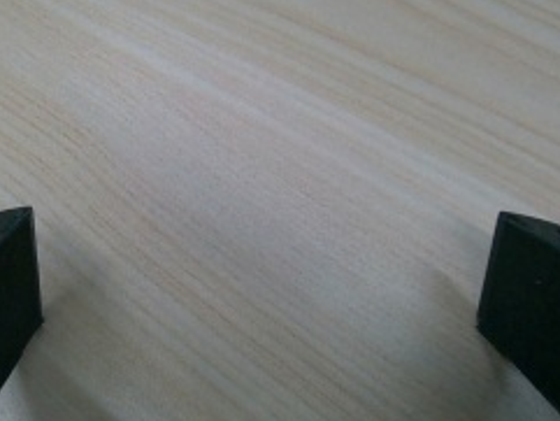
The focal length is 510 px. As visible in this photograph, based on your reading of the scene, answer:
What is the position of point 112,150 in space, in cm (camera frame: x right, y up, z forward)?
(-3.9, 1.4, 11.3)

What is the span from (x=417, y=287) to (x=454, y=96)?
0.173 feet

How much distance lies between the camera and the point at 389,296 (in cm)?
10.7

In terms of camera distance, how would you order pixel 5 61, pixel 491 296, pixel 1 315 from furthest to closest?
pixel 5 61, pixel 491 296, pixel 1 315

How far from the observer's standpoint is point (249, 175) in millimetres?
115

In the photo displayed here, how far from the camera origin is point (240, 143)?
0.12 meters

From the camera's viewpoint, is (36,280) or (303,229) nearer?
(36,280)

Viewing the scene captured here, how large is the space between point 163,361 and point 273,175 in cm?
4.7

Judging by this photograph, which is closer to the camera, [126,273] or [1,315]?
[1,315]

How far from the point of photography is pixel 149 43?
129mm

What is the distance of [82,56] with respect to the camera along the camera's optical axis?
124mm

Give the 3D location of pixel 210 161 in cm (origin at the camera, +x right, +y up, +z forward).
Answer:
(-1.6, 1.1, 11.5)

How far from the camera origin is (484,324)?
4.15 inches

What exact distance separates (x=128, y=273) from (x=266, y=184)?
0.04 m

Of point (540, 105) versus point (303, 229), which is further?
point (540, 105)

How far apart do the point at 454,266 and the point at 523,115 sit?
0.05 metres

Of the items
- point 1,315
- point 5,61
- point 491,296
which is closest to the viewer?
point 1,315

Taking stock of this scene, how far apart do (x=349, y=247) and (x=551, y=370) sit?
0.138ft

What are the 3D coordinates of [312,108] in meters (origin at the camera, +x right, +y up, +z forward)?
(0.008, 0.025, 0.126)

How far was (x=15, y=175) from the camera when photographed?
107 millimetres

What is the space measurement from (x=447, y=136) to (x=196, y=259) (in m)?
0.07

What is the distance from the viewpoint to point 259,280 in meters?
0.10

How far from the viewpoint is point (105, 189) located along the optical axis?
109 mm
